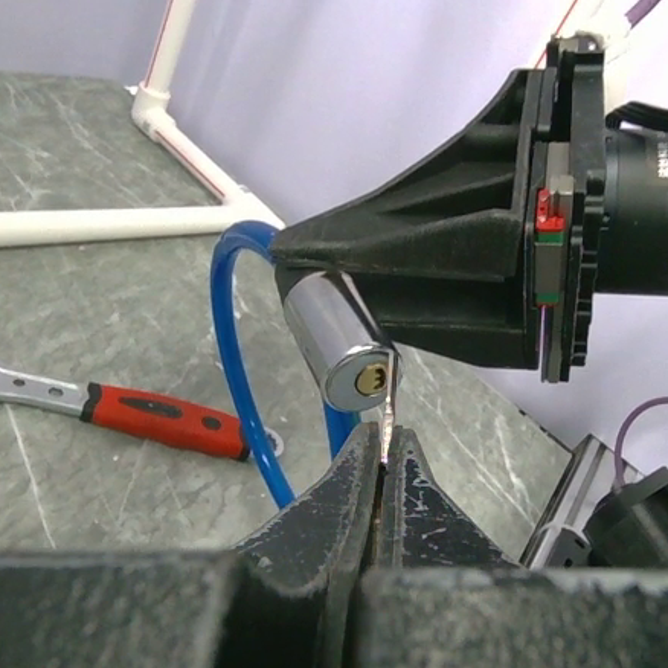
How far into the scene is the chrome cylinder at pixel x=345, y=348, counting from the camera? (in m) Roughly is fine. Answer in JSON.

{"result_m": 0.18}

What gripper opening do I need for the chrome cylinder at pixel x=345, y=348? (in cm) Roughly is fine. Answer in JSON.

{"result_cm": 2}

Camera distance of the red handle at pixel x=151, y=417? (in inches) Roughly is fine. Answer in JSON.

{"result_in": 17}

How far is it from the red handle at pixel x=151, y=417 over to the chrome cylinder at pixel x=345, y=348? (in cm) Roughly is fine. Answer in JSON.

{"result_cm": 29}

